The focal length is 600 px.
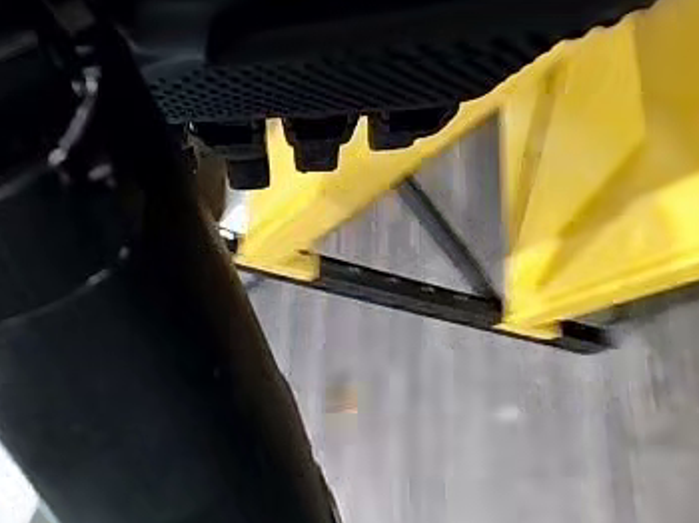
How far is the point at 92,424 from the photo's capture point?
0.057 m

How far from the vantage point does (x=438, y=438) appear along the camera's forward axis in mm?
1136

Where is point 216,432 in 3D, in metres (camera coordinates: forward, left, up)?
(0.063, 0.014, -0.019)

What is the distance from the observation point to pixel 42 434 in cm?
5.6

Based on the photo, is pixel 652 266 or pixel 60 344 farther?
pixel 652 266

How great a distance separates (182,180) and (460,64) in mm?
34

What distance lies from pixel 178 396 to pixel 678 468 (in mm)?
863

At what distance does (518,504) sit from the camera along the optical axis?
3.087 ft

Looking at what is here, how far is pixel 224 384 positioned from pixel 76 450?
17mm

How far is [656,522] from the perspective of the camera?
2.543ft

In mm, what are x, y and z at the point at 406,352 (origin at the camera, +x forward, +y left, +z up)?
(1302, -119, -196)

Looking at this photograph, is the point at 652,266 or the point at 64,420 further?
the point at 652,266

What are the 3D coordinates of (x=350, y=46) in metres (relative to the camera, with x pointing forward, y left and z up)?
(0.065, 0.000, 0.021)

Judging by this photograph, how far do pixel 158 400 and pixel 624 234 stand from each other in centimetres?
76.7

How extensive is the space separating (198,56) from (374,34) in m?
0.017

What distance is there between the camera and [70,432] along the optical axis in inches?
2.24

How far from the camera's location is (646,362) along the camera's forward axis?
2.815 ft

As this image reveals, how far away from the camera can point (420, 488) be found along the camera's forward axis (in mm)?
1130

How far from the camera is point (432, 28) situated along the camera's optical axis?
64 mm

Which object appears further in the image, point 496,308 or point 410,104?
point 496,308

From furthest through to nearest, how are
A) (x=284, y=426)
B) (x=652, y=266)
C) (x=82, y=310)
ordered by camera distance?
(x=652, y=266)
(x=284, y=426)
(x=82, y=310)

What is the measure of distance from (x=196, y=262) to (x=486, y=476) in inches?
41.20

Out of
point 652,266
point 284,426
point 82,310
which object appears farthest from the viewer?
point 652,266
